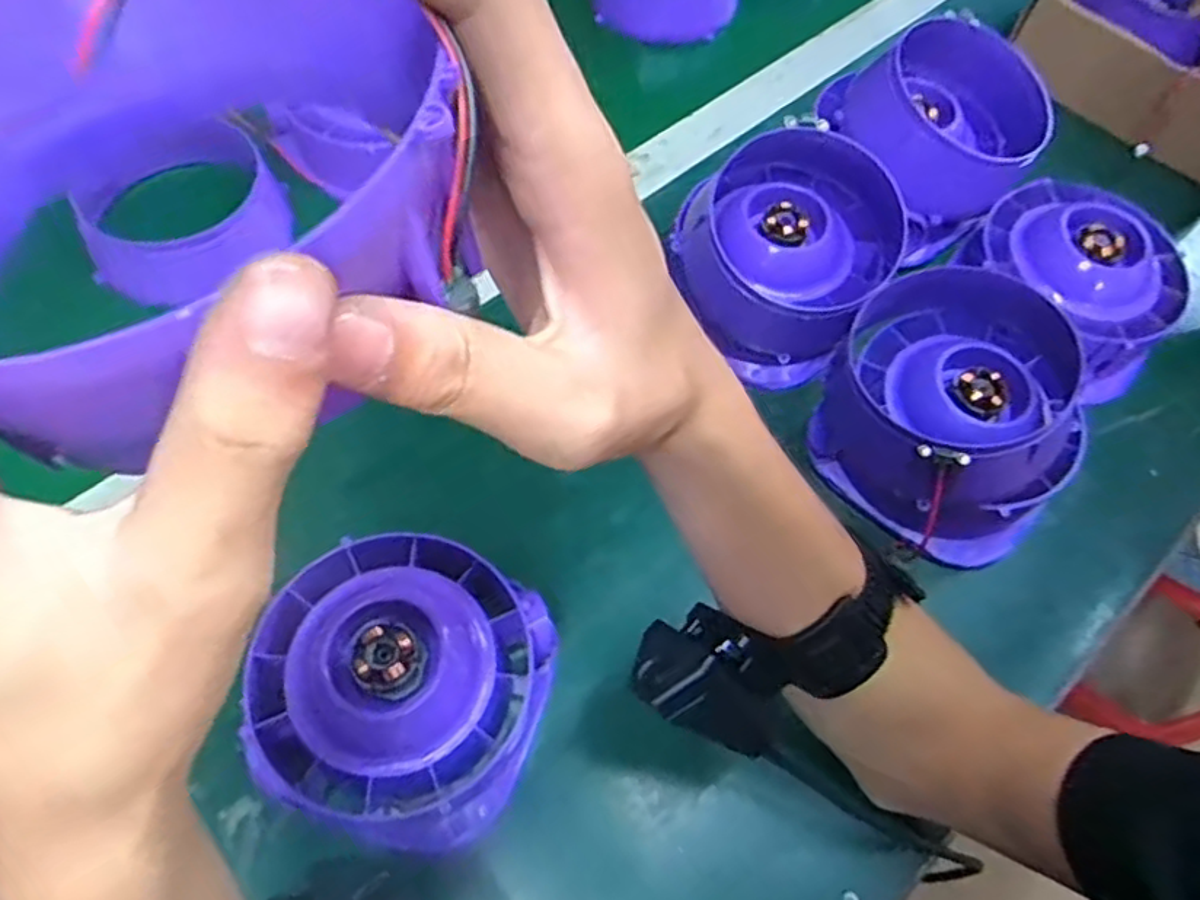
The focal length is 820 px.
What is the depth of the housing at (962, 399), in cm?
45.7
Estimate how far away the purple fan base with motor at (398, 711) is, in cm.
38.8
